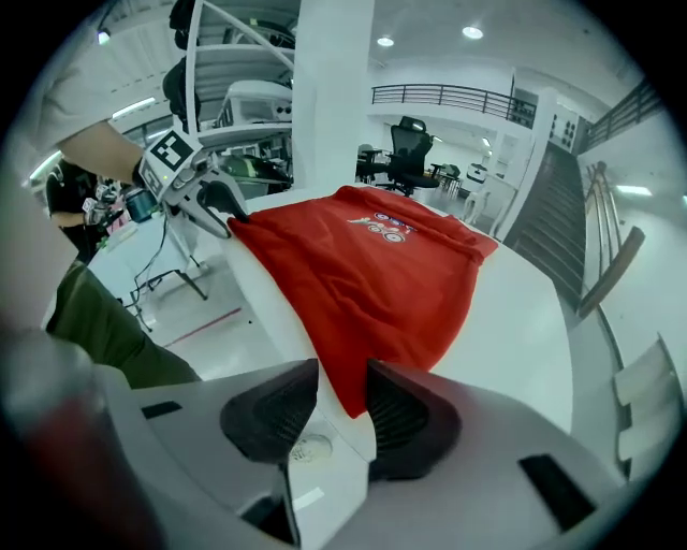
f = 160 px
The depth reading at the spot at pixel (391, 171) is 163 cm.
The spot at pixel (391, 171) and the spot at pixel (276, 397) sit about 213 cm from each other.
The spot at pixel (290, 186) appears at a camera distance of 89 cm.
